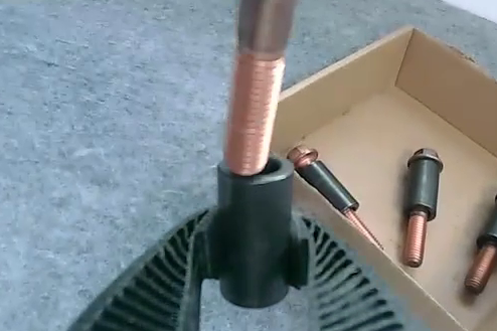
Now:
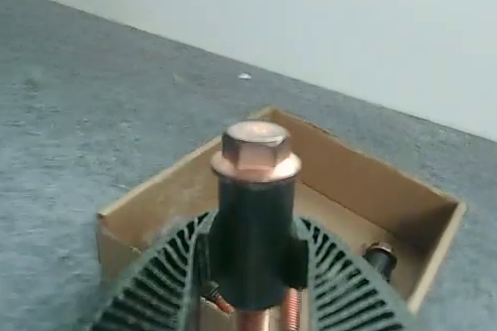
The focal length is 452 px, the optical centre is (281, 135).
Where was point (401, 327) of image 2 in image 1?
on the gripper
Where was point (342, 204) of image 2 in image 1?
[477, 141]
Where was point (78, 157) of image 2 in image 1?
[219, 59]
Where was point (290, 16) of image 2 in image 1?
out of view
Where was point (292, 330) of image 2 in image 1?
[415, 258]
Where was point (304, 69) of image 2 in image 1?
out of view
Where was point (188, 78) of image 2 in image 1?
out of view
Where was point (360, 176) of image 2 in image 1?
out of view
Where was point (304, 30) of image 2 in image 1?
out of view
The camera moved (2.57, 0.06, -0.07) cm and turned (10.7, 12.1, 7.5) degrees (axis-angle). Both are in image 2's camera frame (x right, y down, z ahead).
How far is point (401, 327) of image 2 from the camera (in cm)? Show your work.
In image 1: it moves with the camera, so can't triangulate
Estimated depth ≈ 8.3 cm
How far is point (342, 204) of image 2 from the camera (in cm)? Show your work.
In image 1: (477, 141)
Lens distortion: small
Without the rotation = (477, 141) rotated by (-10.7, -12.1, -7.5) degrees = (378, 205)
Disparity in x = 378 - 342 = 36 px
Pixels from centre = 378 - 281 = 97 px
Depth = (focal length · move right - pixels from centre · move ahead) / disparity = (452 · 2.57 - 97 · (-0.07)) / 36 = (1161.64 - (-6.79)) / 36 = 1168.43 / 36 = 32.5 cm
